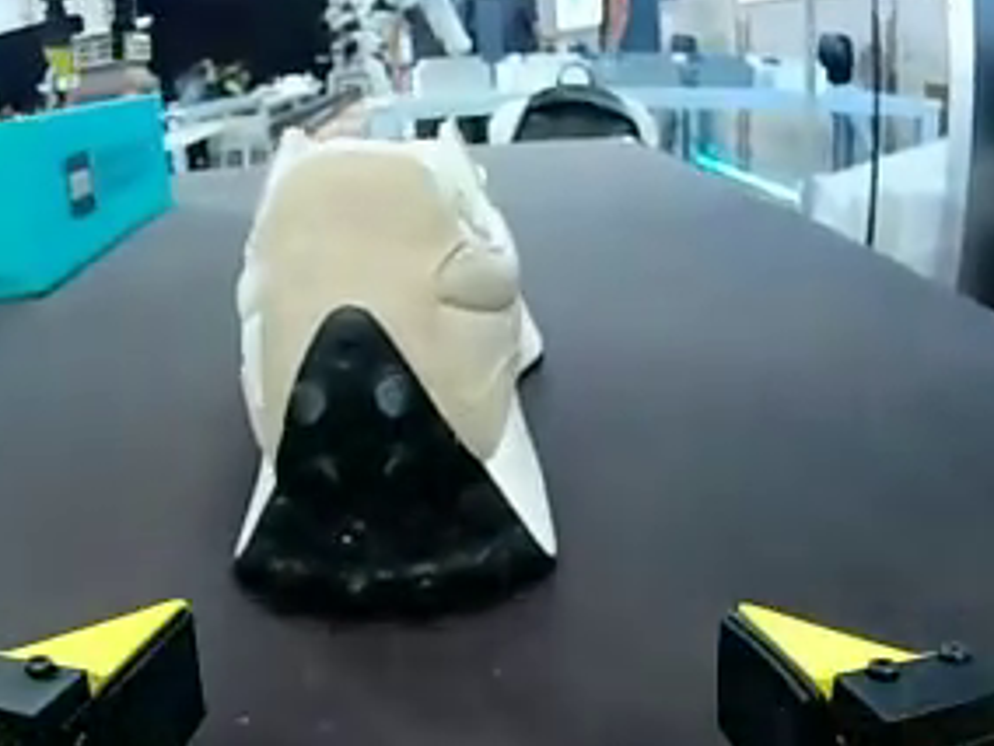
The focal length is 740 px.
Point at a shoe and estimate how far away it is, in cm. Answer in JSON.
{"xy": [379, 351], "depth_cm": 16.8}
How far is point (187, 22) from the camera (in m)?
5.210
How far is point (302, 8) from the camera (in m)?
5.187
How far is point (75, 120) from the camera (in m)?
0.572
